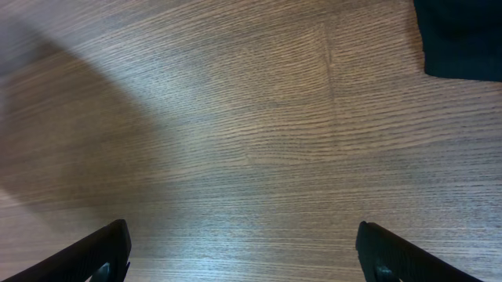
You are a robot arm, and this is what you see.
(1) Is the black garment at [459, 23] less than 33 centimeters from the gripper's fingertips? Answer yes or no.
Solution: Yes.
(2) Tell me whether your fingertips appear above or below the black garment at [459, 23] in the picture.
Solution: Below.
